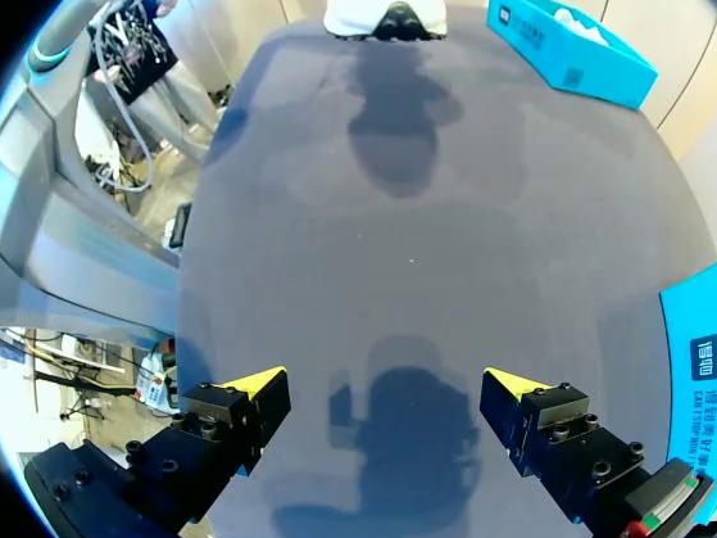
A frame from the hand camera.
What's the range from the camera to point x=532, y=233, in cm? 25cm
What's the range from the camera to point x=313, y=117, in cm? 37cm
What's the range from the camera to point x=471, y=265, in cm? 25cm
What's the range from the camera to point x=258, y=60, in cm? 51cm
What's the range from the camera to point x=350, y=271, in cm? 27cm
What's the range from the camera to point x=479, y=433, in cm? 20cm
